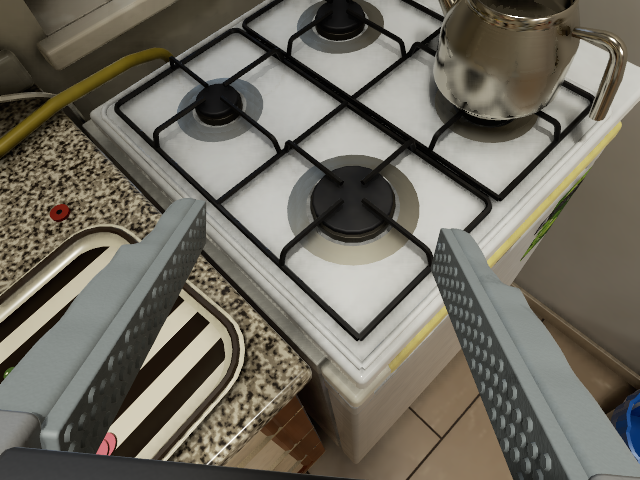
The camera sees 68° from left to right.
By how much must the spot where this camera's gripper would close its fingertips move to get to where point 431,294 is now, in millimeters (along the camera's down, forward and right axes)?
(56, 310, 111)

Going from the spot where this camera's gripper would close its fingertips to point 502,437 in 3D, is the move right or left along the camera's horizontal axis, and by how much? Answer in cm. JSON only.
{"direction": "right", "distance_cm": 3.8}

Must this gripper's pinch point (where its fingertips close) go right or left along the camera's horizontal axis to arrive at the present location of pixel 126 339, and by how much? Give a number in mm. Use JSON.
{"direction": "left", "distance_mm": 41}

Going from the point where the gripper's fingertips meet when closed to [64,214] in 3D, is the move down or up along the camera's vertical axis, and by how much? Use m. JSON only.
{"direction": "up", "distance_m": 0.027}

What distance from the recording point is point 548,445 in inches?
3.32

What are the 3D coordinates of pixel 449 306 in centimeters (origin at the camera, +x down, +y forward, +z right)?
(2.0, 14.5, 3.9)

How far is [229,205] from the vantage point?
553mm

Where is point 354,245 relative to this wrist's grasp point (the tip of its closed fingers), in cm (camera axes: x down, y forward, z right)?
(0.8, 34.7, 3.7)

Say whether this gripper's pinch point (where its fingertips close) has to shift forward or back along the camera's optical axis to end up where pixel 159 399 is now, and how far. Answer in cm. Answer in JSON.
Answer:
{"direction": "forward", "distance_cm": 26.3}

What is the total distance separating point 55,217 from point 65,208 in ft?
0.048

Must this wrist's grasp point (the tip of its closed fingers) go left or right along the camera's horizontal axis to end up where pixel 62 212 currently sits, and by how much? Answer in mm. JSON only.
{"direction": "left", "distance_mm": 294}

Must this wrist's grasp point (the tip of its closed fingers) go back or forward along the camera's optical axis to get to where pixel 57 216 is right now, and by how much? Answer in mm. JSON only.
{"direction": "forward", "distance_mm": 372}

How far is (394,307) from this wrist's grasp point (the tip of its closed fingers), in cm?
31.8

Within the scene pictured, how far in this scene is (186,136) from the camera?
0.610 m

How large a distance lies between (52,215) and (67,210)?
0.017m

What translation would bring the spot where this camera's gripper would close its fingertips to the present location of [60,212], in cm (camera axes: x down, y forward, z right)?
(-3.0, 37.5, -29.7)

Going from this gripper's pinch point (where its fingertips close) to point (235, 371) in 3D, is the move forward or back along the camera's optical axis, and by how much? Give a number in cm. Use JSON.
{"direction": "forward", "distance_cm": 25.9}

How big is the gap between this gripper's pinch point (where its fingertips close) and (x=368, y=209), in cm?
35.2

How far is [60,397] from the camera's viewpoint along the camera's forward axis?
0.080 m

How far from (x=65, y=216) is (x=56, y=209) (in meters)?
0.016
